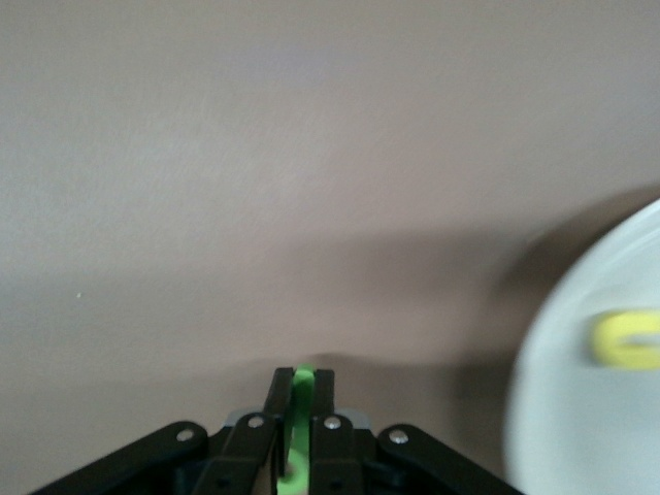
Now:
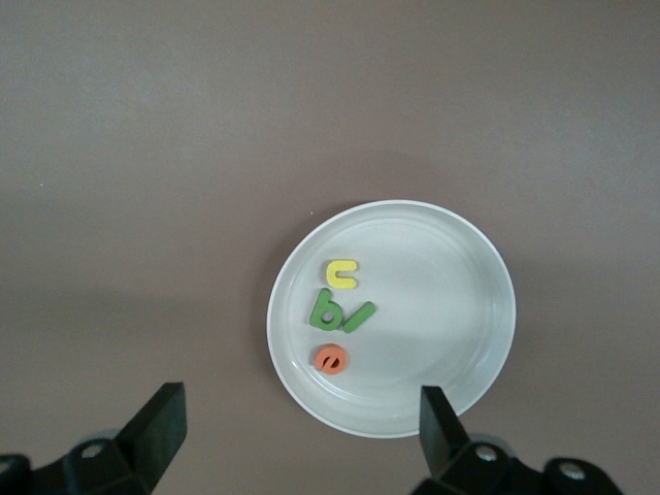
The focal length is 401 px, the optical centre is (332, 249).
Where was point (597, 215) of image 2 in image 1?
out of view
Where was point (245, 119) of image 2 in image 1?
[384, 94]
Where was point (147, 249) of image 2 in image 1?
[263, 363]
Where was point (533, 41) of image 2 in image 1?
out of view
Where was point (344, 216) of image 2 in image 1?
[632, 221]
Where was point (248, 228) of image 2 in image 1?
[429, 289]
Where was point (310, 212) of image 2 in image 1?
[542, 233]
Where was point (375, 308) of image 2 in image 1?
out of view
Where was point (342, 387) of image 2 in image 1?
out of view
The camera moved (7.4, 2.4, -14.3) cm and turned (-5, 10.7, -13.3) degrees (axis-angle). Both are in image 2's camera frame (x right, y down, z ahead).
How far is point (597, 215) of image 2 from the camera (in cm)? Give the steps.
In image 1: out of view, so can't triangulate
Depth by eye ≈ 33.5 cm
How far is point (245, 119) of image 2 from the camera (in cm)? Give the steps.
In image 1: (384, 94)
Lens distortion: small
Without the rotation = (384, 94) rotated by (5, -10.7, 13.3) degrees = (349, 63)
Disparity in x = 349 − 245 = 104 px
Pixels from centre = 349 − 332 = 17 px
Depth = (focal length × move right − pixels from centre × move ahead) ÷ disparity = (401 × 7.4 − 17 × (-14.3)) ÷ 104 = (2967.4 − (-243.1)) ÷ 104 = 3210.5 ÷ 104 = 30.9 cm
